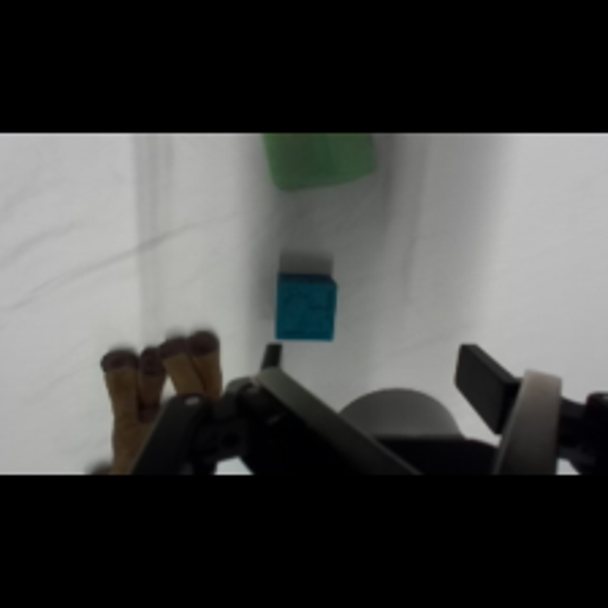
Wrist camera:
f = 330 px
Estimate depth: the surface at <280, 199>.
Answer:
33 centimetres
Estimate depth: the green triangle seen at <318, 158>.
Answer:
29 centimetres
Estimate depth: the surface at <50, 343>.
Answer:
35 centimetres
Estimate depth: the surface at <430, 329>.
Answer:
37 centimetres
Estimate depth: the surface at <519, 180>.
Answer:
34 centimetres
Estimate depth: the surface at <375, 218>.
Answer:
34 centimetres
